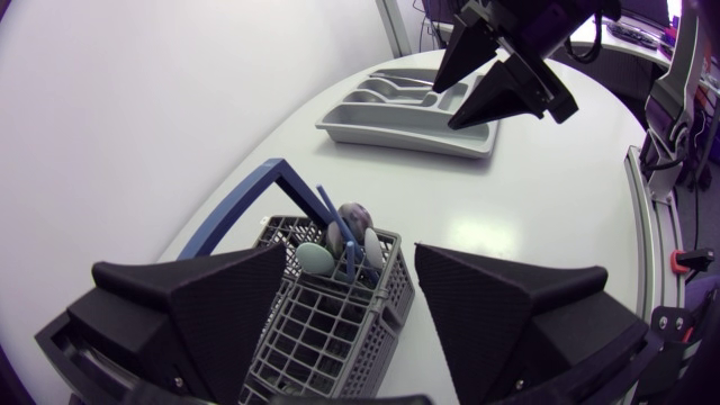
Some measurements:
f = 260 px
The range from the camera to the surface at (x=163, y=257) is 498 mm.
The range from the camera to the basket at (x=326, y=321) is 171 mm.
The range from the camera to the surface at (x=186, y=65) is 501 mm.
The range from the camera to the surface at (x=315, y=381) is 135 mm.
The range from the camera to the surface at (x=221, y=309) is 56 mm.
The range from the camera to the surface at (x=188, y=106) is 536 mm.
